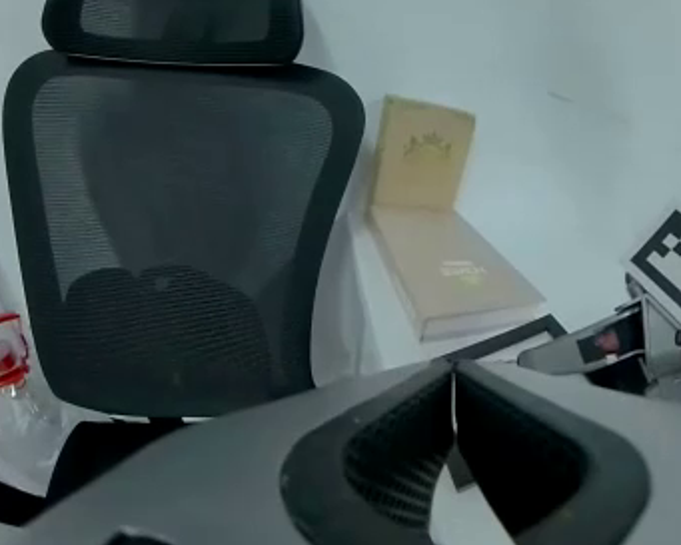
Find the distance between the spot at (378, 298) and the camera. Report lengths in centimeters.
38 cm, roughly.
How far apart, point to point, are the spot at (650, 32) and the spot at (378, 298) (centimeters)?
Straight line: 88 cm.
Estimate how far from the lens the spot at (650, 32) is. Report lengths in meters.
Around 0.31 m.
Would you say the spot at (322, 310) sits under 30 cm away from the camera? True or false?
False.
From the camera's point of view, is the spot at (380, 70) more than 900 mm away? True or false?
False.
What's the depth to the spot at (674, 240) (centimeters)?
Maybe 12 cm.
